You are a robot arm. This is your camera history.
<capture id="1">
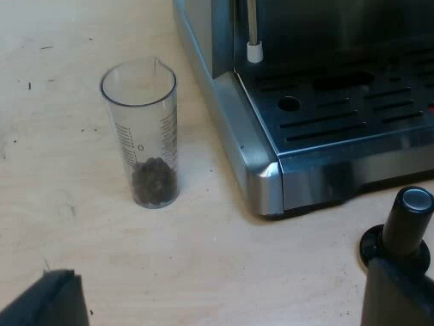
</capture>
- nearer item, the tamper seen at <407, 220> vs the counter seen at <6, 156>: tamper
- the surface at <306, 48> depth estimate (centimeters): 47
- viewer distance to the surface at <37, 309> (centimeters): 9
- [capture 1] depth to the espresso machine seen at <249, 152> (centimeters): 40
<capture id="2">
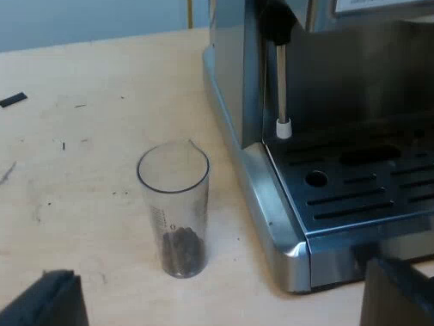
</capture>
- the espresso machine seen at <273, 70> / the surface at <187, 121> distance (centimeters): 18
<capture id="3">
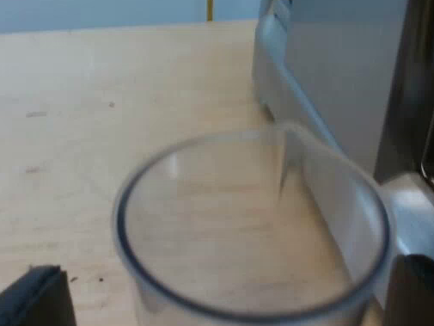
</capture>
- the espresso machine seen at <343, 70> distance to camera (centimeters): 22
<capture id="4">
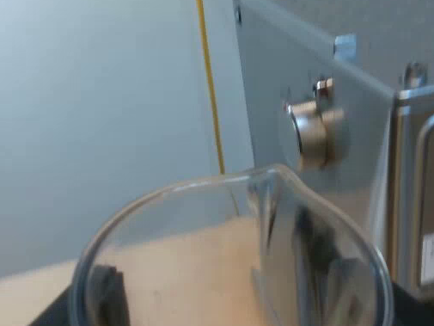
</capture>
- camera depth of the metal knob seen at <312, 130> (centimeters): 26
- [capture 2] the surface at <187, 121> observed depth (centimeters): 58
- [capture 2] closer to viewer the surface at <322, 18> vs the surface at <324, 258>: surface at <322, 18>
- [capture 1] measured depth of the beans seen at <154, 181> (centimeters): 40
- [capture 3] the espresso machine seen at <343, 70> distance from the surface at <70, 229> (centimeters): 15
